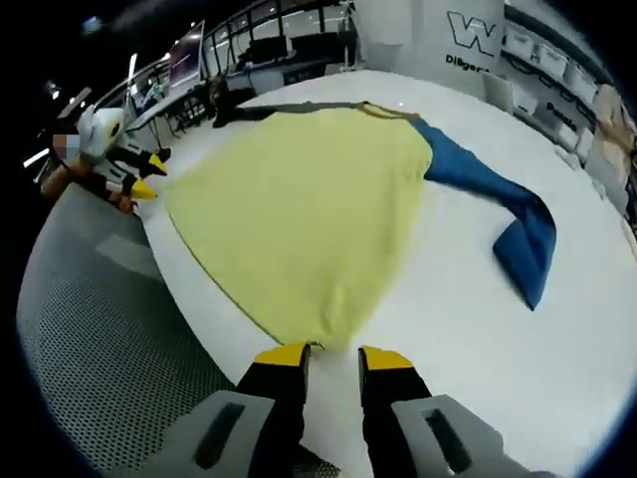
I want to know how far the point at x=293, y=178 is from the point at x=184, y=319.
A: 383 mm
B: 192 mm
B
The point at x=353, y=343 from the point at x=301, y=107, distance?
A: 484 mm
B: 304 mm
A
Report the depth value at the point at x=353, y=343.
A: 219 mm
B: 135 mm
B
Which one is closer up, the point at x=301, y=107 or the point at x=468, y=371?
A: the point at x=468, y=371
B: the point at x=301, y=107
A
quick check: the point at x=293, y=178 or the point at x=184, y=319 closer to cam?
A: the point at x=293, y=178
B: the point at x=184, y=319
B
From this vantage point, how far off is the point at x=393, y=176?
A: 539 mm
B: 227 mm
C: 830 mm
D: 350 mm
B
